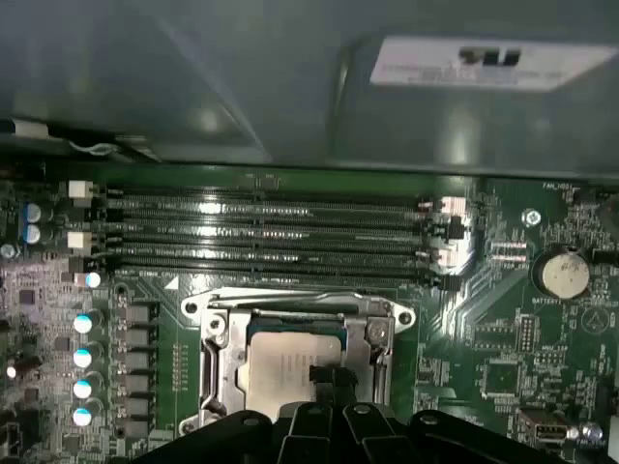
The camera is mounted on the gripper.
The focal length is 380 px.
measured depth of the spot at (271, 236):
17cm
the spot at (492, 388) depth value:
17cm
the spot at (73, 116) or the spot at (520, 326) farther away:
the spot at (520, 326)
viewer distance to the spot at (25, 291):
17cm
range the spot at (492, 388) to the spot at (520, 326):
3cm
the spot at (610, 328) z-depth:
17cm
